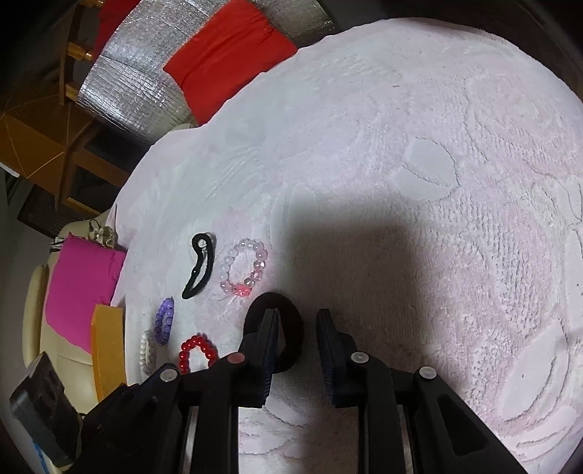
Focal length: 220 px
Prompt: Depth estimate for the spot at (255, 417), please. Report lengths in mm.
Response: 121 mm

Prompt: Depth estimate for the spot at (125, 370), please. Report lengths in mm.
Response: 296 mm

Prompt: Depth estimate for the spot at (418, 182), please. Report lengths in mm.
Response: 114 mm

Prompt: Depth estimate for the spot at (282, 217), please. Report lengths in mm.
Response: 165 mm

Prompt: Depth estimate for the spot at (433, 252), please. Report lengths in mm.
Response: 99 mm

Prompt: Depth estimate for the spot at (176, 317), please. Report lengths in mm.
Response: 213 mm

